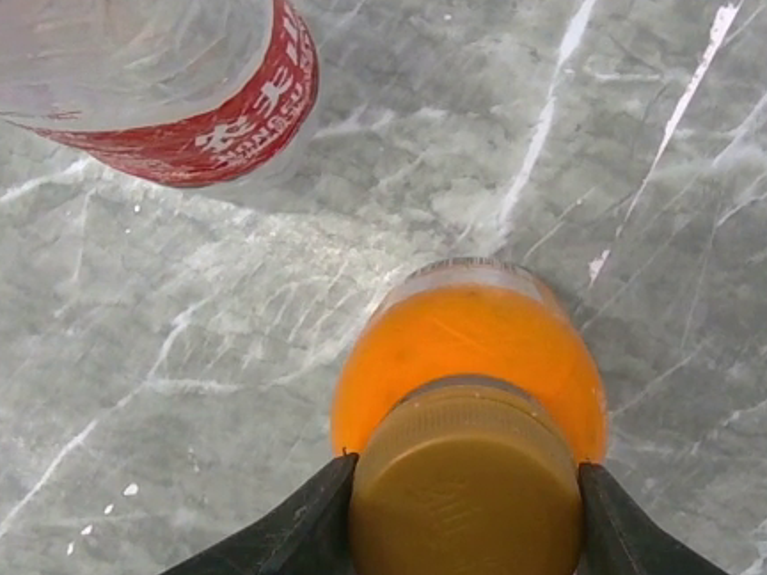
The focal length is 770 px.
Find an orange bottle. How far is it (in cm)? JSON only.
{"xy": [471, 419], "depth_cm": 13.0}
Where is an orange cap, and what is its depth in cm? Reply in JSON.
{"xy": [466, 522], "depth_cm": 12.7}
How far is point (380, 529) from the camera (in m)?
0.13
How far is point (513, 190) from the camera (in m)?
0.24
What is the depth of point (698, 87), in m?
0.23
